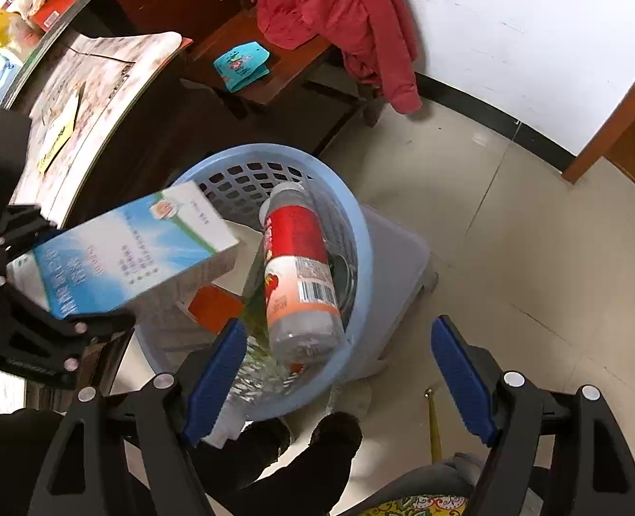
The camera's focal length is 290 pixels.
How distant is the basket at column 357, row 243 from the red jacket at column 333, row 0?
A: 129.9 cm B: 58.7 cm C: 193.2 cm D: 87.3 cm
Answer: B
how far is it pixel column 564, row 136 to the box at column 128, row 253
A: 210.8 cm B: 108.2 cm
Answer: B
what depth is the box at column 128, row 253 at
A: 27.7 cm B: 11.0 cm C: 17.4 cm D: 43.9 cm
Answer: C
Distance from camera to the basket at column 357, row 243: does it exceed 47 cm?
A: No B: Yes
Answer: A
